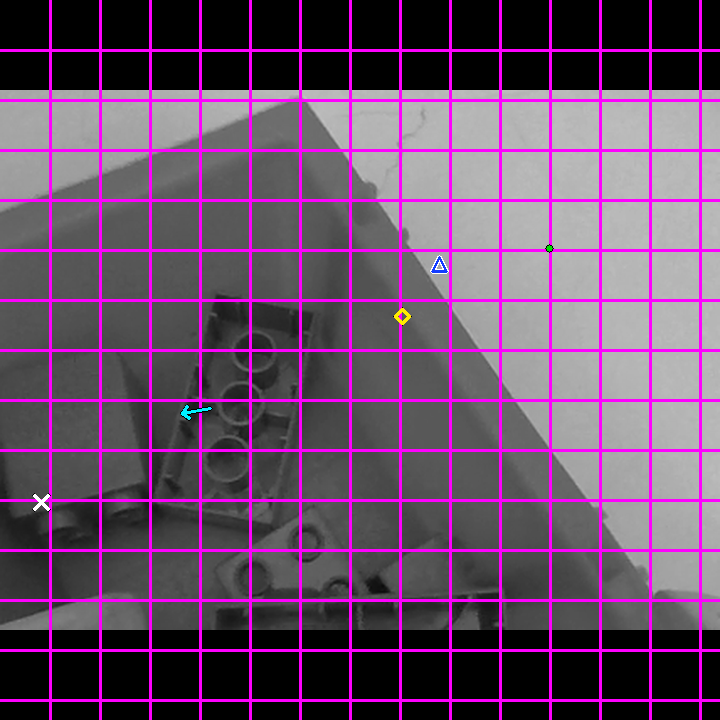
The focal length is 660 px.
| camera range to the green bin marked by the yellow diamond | 5.7 in |
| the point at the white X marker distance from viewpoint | 6.4 in |
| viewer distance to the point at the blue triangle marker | 9.3 in |
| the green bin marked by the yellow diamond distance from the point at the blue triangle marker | 3.8 in |
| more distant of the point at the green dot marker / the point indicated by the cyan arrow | The point at the green dot marker |
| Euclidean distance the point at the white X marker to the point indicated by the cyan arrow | 1.6 in |
